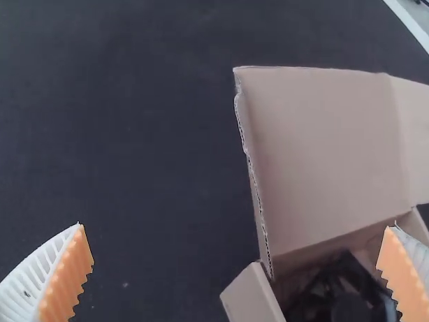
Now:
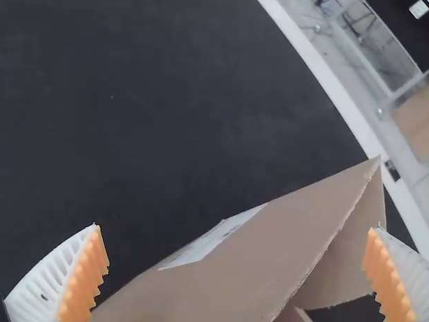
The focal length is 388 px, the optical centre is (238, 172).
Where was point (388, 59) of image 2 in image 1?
out of view
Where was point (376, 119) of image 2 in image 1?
out of view
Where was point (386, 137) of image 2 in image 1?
out of view
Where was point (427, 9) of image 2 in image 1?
out of view
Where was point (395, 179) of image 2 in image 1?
out of view
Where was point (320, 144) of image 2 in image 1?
out of view
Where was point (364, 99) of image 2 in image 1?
out of view
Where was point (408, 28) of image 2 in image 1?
out of view
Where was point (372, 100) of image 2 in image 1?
out of view
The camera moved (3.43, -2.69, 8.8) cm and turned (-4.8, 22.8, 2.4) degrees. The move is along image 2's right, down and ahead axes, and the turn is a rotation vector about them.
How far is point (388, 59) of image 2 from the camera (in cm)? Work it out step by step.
In image 1: out of view, so can't triangulate
Estimated depth ≈ 351.8 cm
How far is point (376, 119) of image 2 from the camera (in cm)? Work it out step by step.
In image 1: out of view, so can't triangulate
Estimated depth ≈ 271.1 cm
